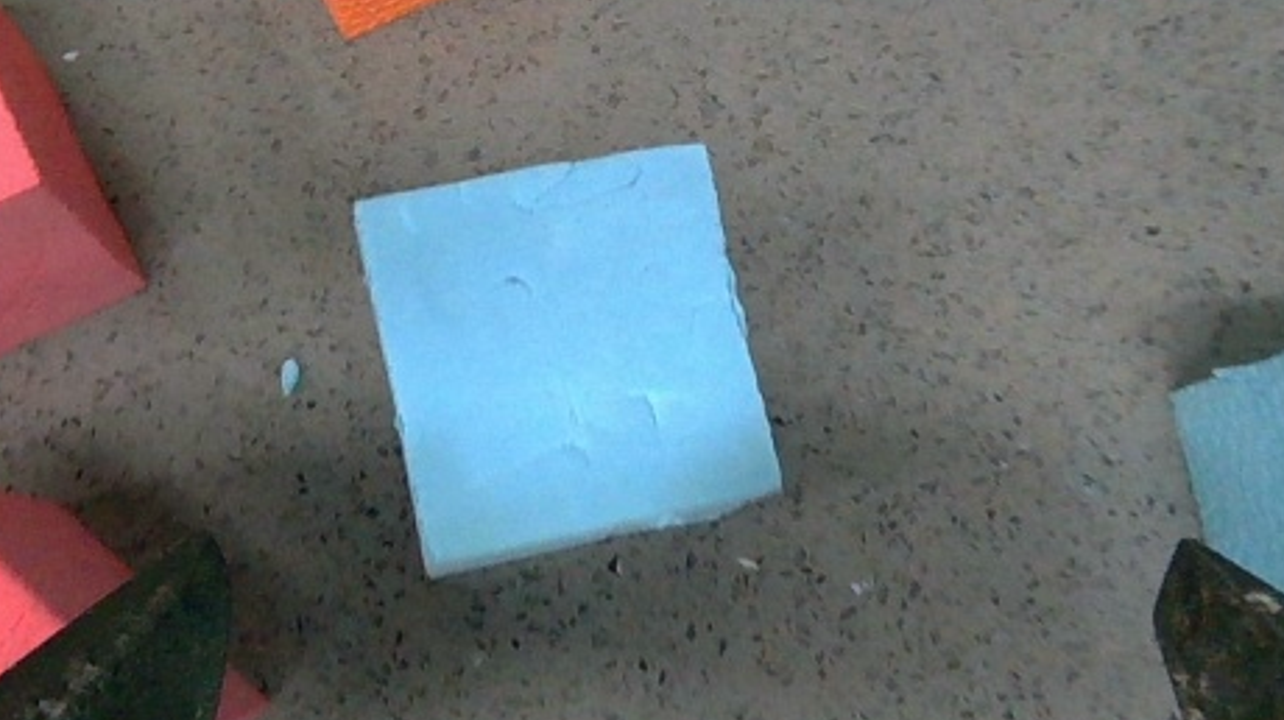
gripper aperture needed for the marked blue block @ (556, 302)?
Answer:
About 5.8 cm
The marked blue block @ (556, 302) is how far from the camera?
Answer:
About 18.2 cm
